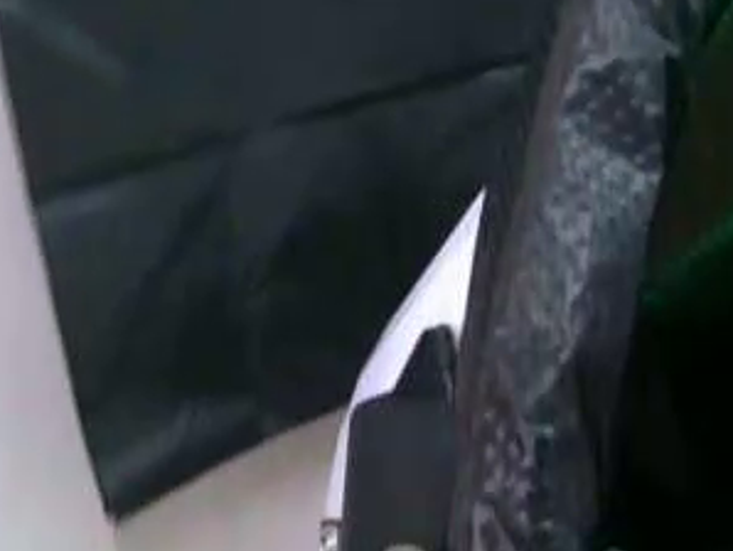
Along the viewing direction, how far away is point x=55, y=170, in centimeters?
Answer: I'd estimate 33.9 centimeters.
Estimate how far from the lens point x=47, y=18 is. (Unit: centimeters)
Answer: 33.0 centimeters or so.
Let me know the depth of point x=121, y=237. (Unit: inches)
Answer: It's about 13.9 inches away.
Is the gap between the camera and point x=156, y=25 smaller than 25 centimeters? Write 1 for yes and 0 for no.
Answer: 0
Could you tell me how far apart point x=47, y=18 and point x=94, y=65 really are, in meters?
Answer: Best guess: 0.021 meters.
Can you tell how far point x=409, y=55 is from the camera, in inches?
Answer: Roughly 15.5 inches.
